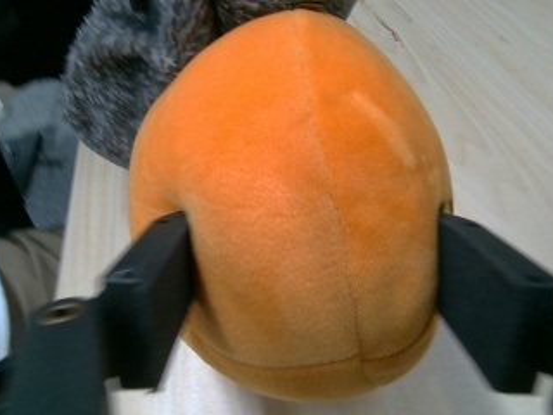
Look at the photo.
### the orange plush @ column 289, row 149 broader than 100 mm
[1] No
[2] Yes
1

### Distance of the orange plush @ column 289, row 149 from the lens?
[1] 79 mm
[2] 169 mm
1

